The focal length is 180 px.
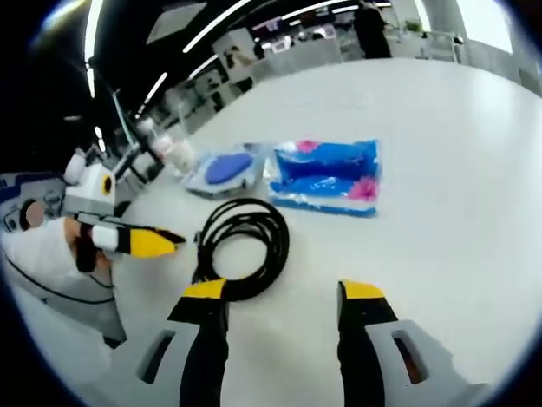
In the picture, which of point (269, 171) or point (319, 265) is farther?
point (269, 171)

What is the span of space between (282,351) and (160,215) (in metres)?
0.363

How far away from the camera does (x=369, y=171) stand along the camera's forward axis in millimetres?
163

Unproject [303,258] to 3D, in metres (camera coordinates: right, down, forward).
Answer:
(0.028, 0.049, 0.158)

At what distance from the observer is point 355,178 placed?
17.7cm

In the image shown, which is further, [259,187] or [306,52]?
[306,52]

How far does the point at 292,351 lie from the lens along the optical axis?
106 mm

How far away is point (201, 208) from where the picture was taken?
288 mm

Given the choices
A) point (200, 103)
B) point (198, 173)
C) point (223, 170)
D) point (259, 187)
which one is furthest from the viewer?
point (200, 103)

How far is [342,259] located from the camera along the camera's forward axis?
140mm

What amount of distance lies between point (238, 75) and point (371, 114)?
322.0 centimetres

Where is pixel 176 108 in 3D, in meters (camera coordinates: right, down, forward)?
(-2.438, -2.404, 3.777)

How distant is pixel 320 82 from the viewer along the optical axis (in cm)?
49.2

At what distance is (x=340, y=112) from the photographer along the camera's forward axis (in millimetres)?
301

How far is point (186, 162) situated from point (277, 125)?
220 millimetres

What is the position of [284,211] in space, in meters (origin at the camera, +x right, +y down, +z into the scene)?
(0.015, 0.009, 0.205)

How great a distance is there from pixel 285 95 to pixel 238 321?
60.0cm

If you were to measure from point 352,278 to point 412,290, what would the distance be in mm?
51

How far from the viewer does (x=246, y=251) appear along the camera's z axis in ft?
0.626

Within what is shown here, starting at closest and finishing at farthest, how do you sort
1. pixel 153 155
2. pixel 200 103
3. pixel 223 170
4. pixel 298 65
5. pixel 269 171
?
pixel 269 171, pixel 223 170, pixel 153 155, pixel 298 65, pixel 200 103

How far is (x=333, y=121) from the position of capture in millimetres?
290

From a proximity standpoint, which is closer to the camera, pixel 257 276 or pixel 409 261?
pixel 409 261

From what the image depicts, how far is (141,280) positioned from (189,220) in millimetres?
146
